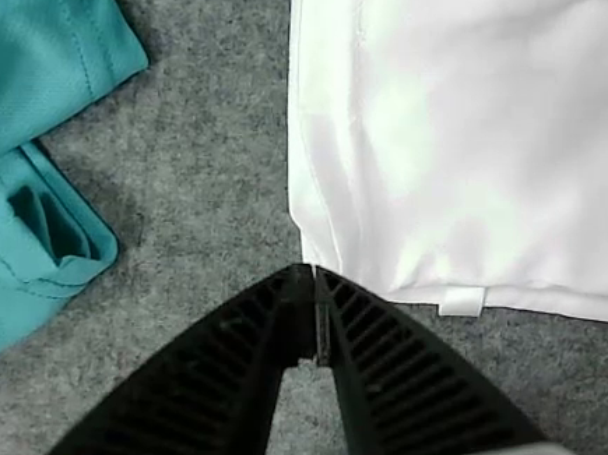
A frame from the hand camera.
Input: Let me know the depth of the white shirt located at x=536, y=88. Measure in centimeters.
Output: 19.8 cm
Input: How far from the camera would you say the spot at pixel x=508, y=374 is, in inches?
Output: 9.1 in
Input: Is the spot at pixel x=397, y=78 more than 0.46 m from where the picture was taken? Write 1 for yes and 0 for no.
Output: 0
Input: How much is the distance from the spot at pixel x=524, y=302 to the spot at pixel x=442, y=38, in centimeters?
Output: 9.3 cm
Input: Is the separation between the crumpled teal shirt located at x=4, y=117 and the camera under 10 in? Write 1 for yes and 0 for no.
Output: 1
